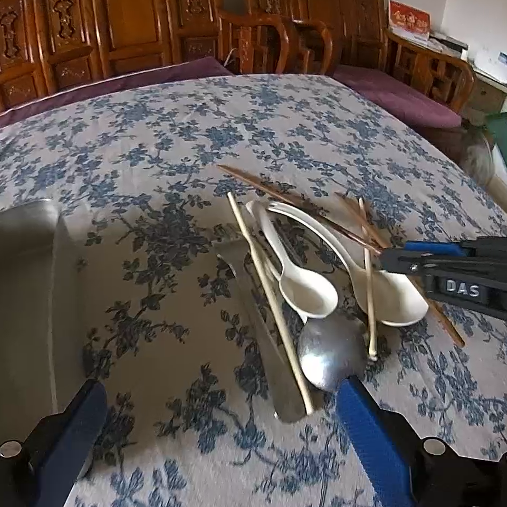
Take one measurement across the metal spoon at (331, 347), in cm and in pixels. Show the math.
Physical span ≈ 5.0 cm
Edges: (331, 313), (333, 393)
Apparent span = √((333 - 331)² + (393 - 313)²) = 80 px
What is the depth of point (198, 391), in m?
0.196
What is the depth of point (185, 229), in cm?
28.1
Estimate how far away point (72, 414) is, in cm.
8.6
